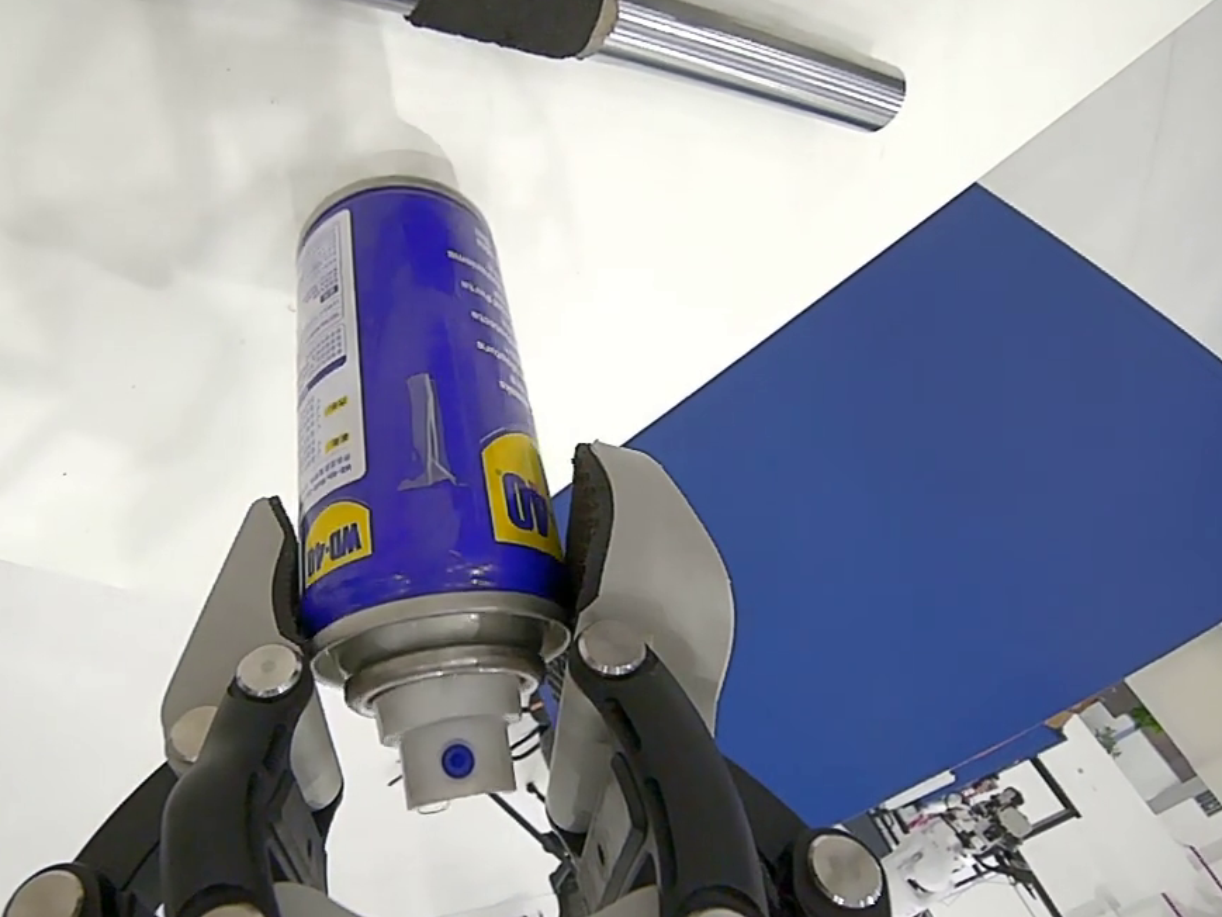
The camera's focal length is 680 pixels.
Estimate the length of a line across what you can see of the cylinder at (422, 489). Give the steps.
Real span ≈ 4.0 cm
Edges: (300, 509), (543, 471)
Apparent span = √((543 − 300)² + (509 − 471)²) = 246 px
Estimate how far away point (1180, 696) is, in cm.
41.9
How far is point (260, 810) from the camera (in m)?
0.07
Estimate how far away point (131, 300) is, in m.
0.15
